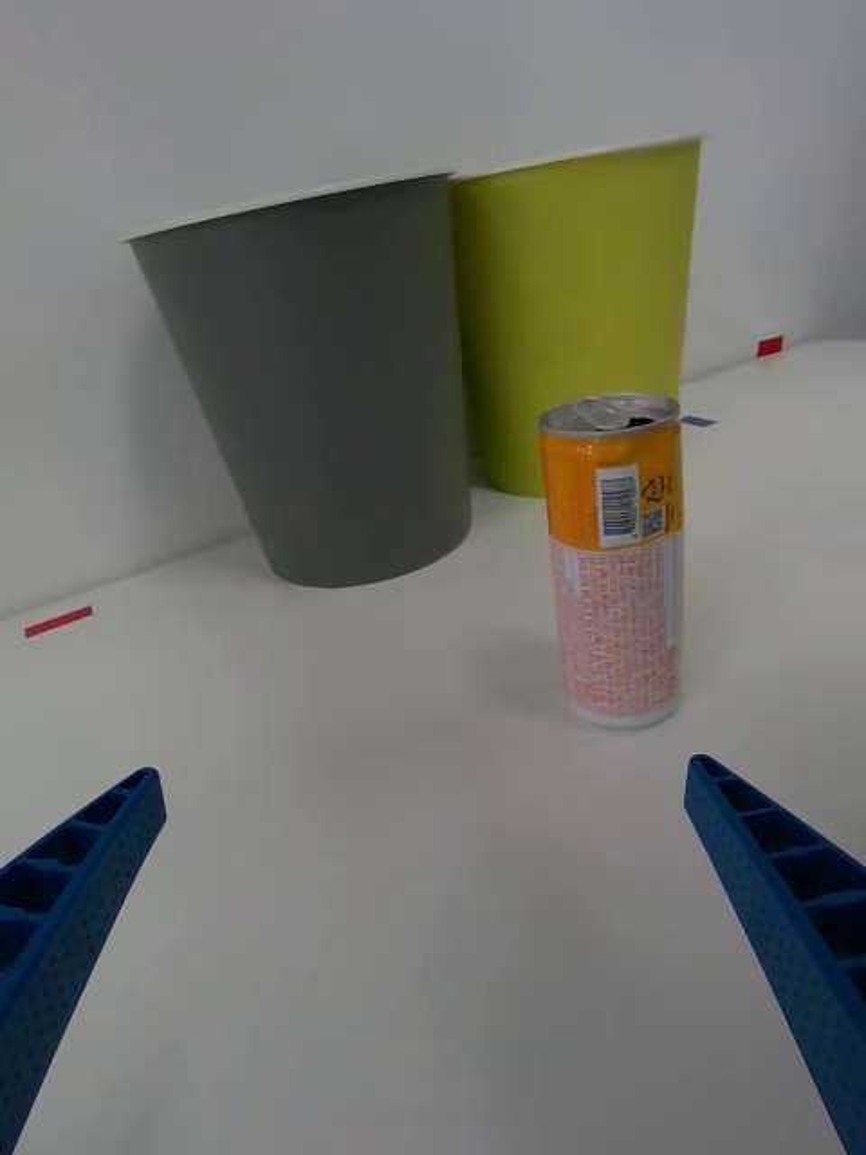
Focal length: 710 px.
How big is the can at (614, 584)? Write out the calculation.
Real size ≈ 13.5 cm
Opposite edges: (609, 395), (619, 724)
Apparent size = √((619 − 609)² + (724 − 395)²) = 329 px
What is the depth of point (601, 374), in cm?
49.5
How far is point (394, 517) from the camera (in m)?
0.454
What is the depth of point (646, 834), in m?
0.249
